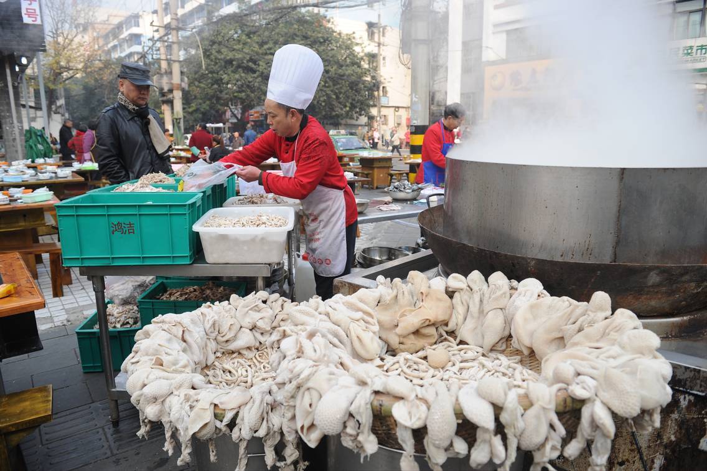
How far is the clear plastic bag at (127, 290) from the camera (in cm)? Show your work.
Endpoints: (106, 283), (154, 282)
Actual size ≈ 35.9 cm
Size in pixels = √((154 − 106)² + (283 − 282)²) = 48 px
Focal length ≈ 470 px
Depth = focal length × actual size / size in pixels = 470 × 35.9 / 48 = 351.5 cm
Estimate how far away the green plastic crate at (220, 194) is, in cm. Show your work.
Endpoints: (219, 183), (220, 207)
Actual size ≈ 16.6 cm
Size in pixels = √((220 − 219)² + (207 − 183)²) = 24 px
Depth = focal length × actual size / size in pixels = 470 × 16.6 / 24 = 325.1 cm
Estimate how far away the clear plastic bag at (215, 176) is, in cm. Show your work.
Endpoints: (183, 190), (241, 166)
Actual size ≈ 38.9 cm
Size in pixels = √((241 − 183)² + (190 − 166)²) = 63 px
Depth = focal length × actual size / size in pixels = 470 × 38.9 / 63 = 290.2 cm
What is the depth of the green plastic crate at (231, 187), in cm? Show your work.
Endpoints: (231, 176), (232, 197)
Actual size ≈ 16.7 cm
Size in pixels = √((232 − 231)² + (197 − 176)²) = 21 px
Depth = focal length × actual size / size in pixels = 470 × 16.7 / 21 = 373.8 cm
